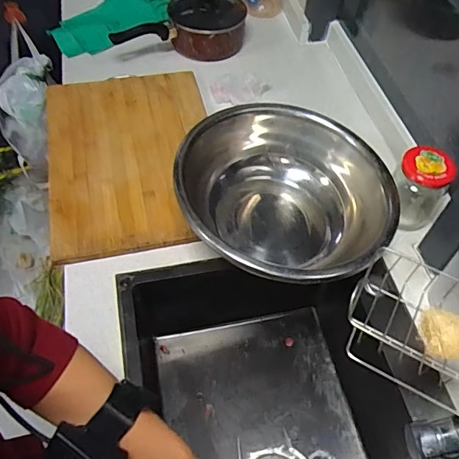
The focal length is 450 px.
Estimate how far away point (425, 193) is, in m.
0.729
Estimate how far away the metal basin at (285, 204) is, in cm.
73.6
